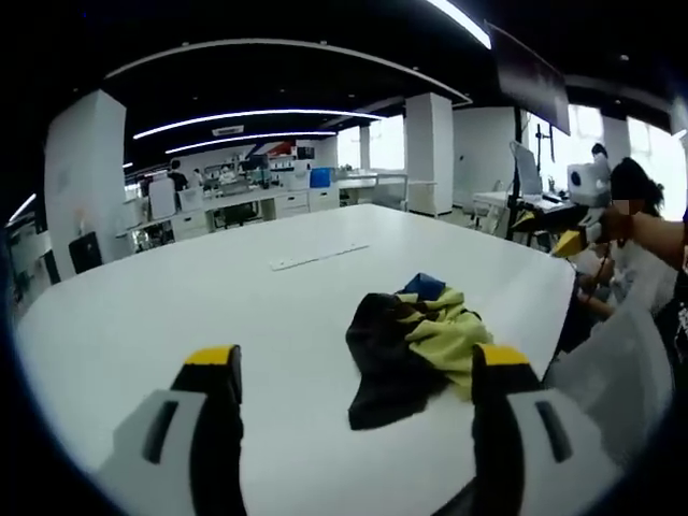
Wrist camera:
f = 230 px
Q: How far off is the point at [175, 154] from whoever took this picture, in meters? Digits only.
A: 4.743
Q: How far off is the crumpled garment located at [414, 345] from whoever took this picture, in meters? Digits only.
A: 0.262
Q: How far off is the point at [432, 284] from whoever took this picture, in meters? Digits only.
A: 0.343
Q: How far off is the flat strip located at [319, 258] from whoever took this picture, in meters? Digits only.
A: 0.624
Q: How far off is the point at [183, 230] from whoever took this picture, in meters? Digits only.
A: 1.819
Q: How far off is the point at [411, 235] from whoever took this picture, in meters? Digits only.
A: 0.782
